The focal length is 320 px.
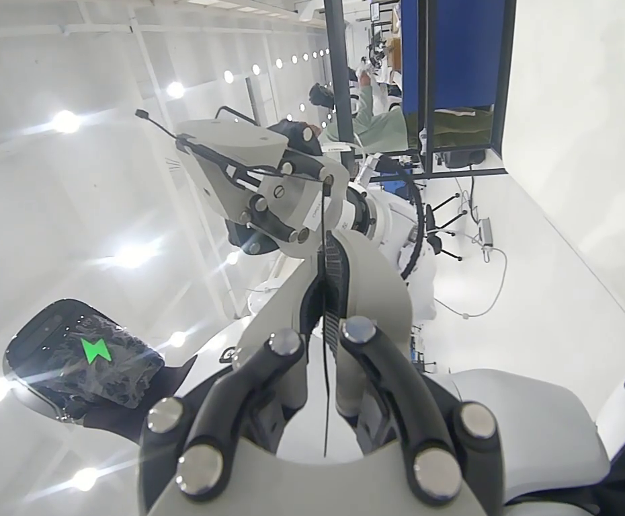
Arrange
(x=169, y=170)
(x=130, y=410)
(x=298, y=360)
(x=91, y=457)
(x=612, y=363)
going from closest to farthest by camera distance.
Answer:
(x=298, y=360), (x=130, y=410), (x=612, y=363), (x=91, y=457), (x=169, y=170)

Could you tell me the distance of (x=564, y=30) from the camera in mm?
404

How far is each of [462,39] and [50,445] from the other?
5128 millimetres

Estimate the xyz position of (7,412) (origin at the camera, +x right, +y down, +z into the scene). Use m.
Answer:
(-3.098, 1.579, 3.044)

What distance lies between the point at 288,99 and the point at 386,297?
747.4 cm

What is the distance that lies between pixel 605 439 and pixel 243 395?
107.7 cm

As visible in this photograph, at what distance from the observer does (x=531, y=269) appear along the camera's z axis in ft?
6.767

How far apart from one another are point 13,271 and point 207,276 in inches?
98.65

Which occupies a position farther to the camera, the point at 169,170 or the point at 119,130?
the point at 169,170

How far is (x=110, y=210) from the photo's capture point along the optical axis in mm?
3901

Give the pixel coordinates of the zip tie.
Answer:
[327, 389]

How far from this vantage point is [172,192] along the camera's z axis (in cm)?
463.0

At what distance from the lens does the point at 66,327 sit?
0.516 meters

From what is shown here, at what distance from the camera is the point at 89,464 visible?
3.661 m

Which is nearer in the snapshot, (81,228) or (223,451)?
(223,451)

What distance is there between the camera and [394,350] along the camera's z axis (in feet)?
0.272

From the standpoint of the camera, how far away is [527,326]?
209.7 cm

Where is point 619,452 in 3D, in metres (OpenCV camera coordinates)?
(0.691, 0.436, 0.677)
